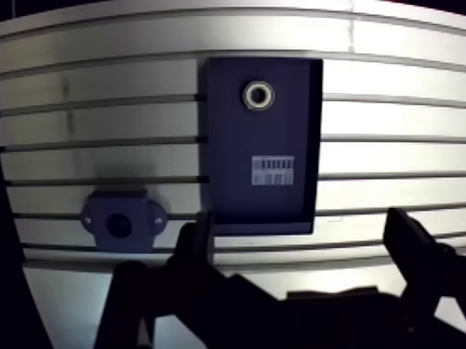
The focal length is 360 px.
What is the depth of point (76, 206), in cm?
44.5
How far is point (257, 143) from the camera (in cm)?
41.8
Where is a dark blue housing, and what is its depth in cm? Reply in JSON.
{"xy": [122, 223], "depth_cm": 44.4}
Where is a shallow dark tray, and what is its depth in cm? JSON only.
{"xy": [259, 200], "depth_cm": 44.0}
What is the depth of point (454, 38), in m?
0.380
